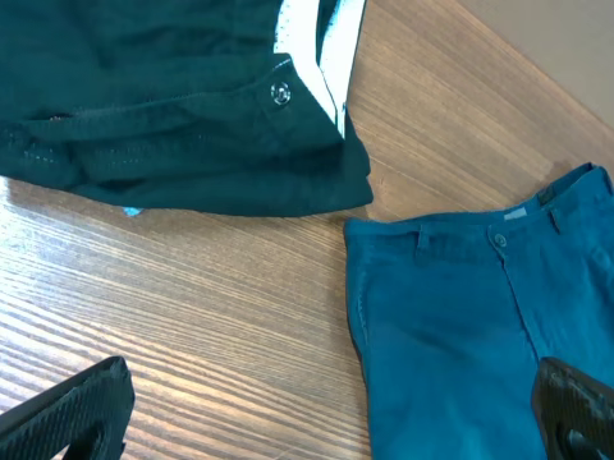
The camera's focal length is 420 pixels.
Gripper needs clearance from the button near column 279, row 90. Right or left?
right

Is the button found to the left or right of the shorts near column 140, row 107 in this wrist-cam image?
right

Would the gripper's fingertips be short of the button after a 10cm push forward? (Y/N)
Y

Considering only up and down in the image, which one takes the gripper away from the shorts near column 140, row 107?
down

